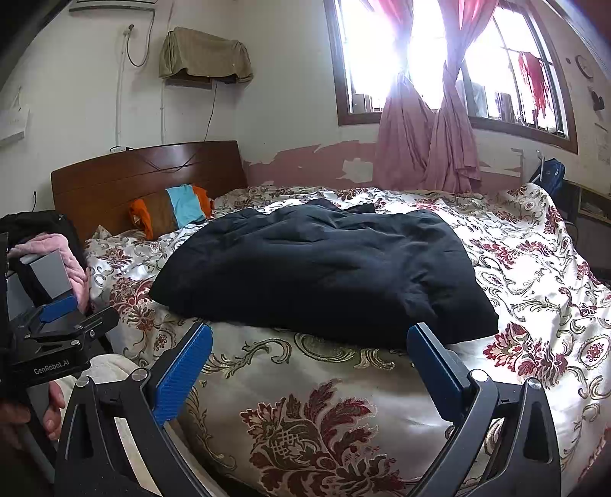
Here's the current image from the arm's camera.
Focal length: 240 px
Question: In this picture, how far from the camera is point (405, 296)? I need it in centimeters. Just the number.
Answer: 21.7

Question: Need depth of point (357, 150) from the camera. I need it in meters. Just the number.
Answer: 1.433

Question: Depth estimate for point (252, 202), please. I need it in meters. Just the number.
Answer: 1.494

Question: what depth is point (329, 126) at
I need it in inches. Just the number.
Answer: 57.2

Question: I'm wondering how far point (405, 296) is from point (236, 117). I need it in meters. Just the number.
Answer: 2.088

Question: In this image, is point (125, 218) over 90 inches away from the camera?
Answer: no

